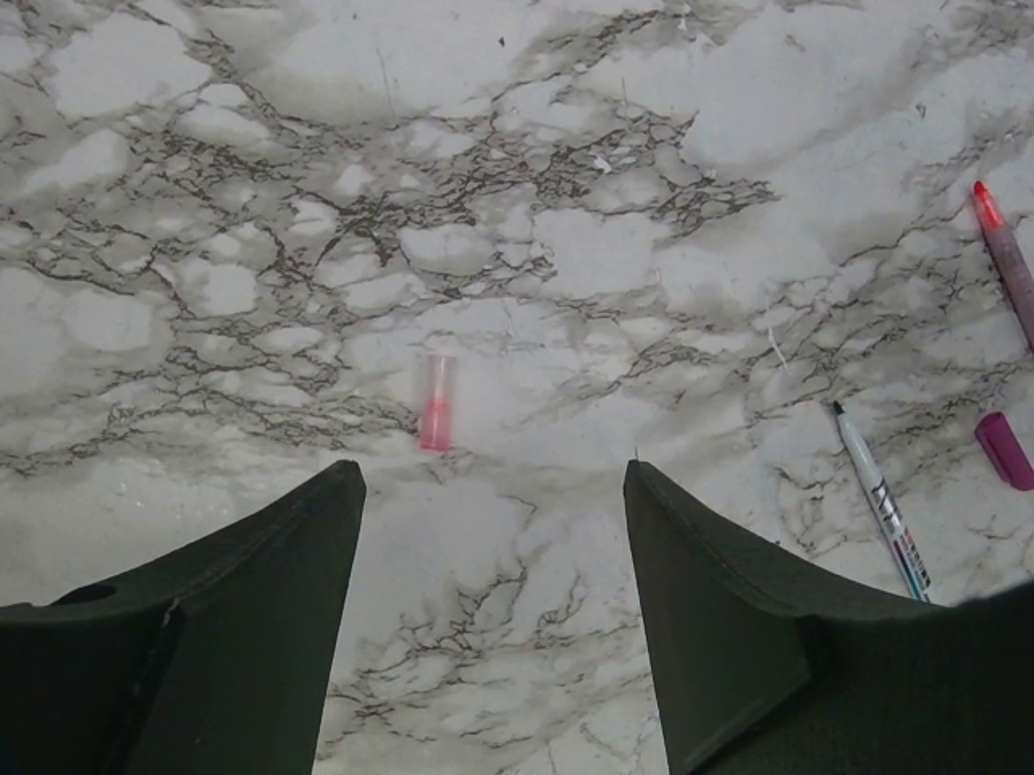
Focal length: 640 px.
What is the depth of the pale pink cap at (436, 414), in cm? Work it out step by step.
Real size ≈ 4.0 cm
Edge pixels: (435, 449), (439, 356)
Size in pixels = sqrt((439 - 435)^2 + (449 - 356)^2) = 93 px
Distance = focal length * real size / size in pixels = 640 * 4.0 / 93 = 27.5 cm
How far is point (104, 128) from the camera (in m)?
0.25
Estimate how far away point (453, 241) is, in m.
0.28
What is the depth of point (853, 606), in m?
0.07
